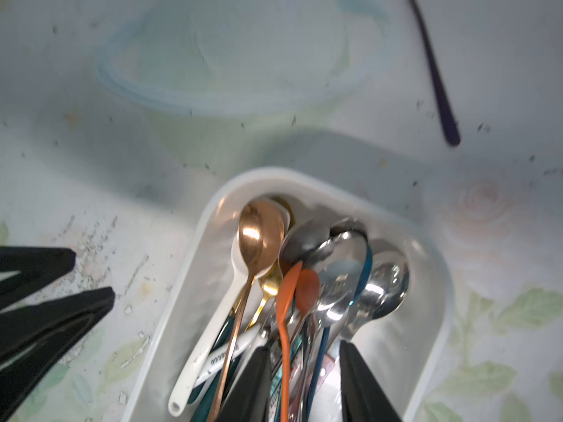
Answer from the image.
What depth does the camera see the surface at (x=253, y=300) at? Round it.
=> 21 centimetres.
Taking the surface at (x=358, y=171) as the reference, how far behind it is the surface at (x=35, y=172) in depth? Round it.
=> 5 centimetres.
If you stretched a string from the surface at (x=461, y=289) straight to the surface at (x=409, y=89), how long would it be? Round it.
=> 17 centimetres.
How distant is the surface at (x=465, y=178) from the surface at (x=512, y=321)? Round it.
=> 12 centimetres.
